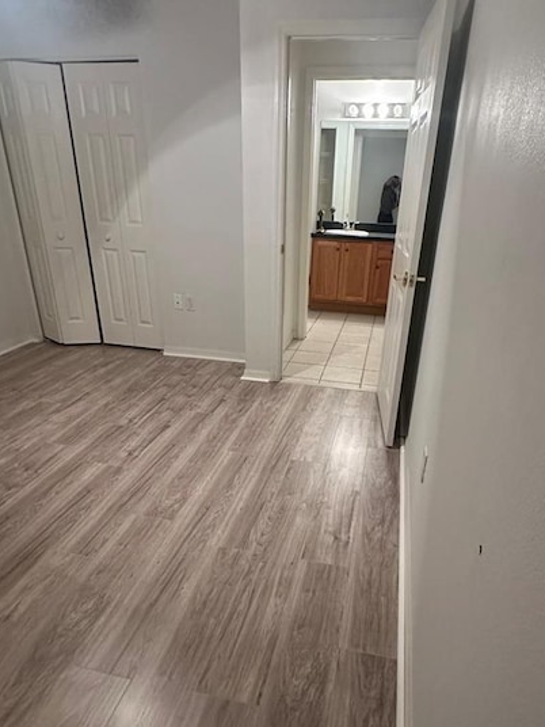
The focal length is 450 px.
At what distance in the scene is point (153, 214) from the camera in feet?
11.5

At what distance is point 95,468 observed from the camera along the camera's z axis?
228 cm

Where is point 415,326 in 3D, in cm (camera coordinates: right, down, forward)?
(84, -20, 262)

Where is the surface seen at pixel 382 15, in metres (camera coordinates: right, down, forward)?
(0.57, -1.73, 2.43)

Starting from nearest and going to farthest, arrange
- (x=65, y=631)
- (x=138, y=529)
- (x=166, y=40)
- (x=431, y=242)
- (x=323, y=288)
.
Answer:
(x=65, y=631) → (x=138, y=529) → (x=431, y=242) → (x=166, y=40) → (x=323, y=288)

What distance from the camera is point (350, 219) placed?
5497 millimetres

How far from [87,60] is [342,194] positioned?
9.65 feet

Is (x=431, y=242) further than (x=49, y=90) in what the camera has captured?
No

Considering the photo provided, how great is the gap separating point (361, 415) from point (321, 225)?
3.25 meters

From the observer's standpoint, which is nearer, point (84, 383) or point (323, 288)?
point (84, 383)

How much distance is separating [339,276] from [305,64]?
2030 millimetres

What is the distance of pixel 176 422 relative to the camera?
2737 millimetres

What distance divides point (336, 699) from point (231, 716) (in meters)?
0.30

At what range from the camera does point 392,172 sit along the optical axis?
17.3 ft

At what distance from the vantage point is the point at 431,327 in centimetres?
186

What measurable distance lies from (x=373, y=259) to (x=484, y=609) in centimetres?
448

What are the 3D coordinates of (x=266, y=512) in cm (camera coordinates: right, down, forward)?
(-2, 68, 196)

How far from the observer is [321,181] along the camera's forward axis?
5486mm

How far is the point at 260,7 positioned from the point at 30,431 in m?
2.63

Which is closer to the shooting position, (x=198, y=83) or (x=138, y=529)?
(x=138, y=529)

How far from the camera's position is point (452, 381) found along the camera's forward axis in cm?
116

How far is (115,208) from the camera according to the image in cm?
363

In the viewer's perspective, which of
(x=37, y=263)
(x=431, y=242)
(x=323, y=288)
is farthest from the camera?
(x=323, y=288)
